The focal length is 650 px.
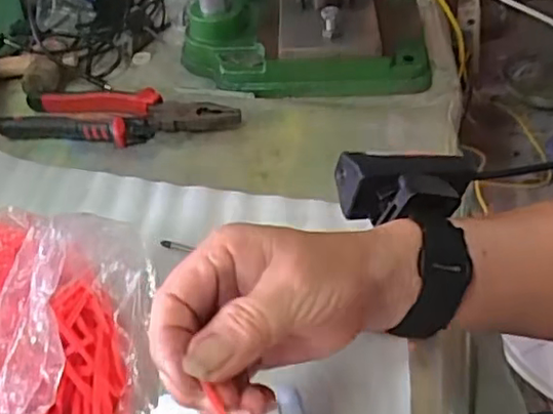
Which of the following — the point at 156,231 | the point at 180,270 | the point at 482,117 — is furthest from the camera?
the point at 482,117

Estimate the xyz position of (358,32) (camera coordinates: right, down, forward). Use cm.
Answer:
(8.2, -17.5, 63.3)

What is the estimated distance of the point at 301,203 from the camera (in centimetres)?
52.6

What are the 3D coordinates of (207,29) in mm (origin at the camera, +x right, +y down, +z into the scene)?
(-72, -188, 663)

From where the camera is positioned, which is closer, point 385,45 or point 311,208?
point 311,208

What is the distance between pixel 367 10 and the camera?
2.158 feet

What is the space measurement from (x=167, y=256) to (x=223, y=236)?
8.96 inches

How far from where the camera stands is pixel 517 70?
4.724ft

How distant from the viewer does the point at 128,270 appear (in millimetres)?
415

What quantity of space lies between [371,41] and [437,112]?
9.5 centimetres

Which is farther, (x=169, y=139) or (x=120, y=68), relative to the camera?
(x=120, y=68)

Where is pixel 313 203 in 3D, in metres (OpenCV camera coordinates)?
(0.030, -0.004, 0.525)

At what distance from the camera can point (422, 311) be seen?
0.325 metres

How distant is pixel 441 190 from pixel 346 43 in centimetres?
32.8

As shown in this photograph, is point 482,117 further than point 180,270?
Yes

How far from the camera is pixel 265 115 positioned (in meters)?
0.609

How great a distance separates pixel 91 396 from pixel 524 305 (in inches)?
9.87

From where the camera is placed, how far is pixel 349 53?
2.039ft

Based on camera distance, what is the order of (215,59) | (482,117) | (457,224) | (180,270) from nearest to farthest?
(180,270) → (457,224) → (215,59) → (482,117)

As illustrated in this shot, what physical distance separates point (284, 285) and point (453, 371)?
0.215 meters

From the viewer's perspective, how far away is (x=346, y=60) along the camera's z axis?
2.036 ft

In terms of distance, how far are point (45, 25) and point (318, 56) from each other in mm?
346

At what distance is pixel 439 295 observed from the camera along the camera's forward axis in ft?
1.058
